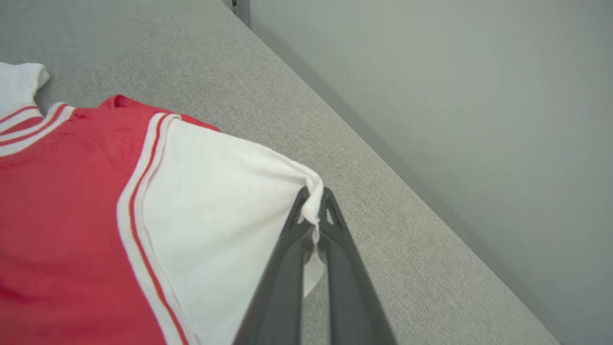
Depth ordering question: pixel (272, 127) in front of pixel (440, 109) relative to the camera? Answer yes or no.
yes
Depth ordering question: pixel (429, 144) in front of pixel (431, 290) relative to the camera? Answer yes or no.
no
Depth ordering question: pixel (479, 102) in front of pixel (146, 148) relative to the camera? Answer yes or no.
no
